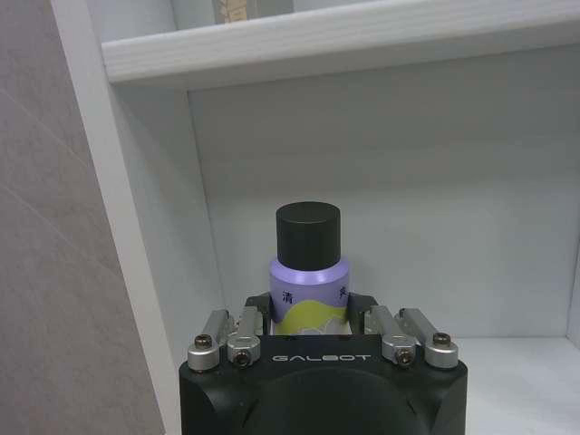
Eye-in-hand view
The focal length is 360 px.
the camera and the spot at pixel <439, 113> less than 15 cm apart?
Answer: No
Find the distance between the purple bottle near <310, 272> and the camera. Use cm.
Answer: 20.1 cm
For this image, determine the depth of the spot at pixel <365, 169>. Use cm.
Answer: 25.5 cm
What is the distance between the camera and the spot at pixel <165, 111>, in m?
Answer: 0.215 m
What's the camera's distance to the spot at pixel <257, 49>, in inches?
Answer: 6.1 in
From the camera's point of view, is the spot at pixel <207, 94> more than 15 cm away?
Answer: Yes
